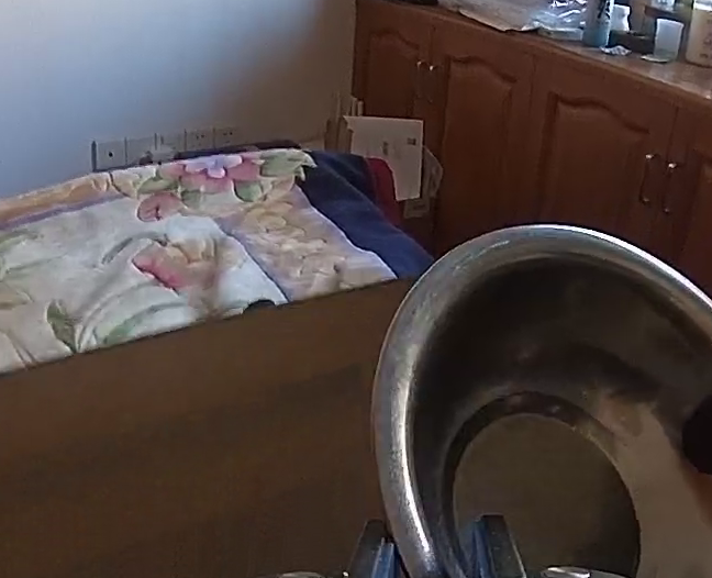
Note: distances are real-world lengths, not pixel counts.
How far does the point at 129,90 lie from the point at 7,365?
1272 millimetres

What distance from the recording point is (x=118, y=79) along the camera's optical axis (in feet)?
6.432

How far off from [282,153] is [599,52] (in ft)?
2.159

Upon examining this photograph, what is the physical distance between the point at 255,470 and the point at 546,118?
140.5cm

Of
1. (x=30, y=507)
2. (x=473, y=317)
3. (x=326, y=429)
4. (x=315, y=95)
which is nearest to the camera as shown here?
(x=473, y=317)

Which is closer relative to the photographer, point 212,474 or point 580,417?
point 580,417

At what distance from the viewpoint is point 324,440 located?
0.370m

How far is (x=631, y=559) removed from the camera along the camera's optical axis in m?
0.185

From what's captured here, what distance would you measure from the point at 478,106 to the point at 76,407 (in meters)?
1.557

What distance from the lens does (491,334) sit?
0.186 metres

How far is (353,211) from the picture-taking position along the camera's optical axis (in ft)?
4.277

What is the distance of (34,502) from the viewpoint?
1.042ft

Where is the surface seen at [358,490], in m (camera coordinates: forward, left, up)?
(0.341, 0.000, -0.085)

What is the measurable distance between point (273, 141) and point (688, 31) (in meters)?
1.156

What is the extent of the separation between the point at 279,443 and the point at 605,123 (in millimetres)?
1270

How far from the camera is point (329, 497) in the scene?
0.336 m

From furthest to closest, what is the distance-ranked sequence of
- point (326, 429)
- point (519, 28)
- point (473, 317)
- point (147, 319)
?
point (519, 28) → point (147, 319) → point (326, 429) → point (473, 317)

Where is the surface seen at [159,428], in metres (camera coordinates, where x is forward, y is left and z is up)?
(0.368, 0.091, -0.063)

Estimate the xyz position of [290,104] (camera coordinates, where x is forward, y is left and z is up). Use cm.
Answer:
(223.7, 18.6, 51.0)

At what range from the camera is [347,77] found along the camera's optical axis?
7.500 ft

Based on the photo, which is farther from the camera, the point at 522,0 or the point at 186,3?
the point at 186,3

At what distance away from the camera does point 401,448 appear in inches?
5.66

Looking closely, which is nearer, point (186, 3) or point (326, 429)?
point (326, 429)
